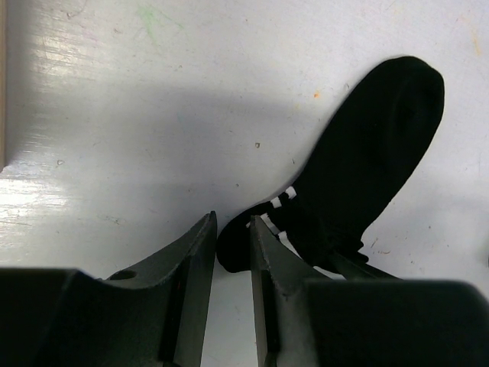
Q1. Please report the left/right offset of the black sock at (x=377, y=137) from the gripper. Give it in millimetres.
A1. Close to 86 mm right.

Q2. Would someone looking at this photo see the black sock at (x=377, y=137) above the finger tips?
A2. Yes.

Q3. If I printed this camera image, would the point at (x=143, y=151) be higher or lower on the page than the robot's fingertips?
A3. In the camera image, the point at (x=143, y=151) appears higher than the robot's fingertips.

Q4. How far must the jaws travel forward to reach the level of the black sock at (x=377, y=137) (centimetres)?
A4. 5.7 cm or so.

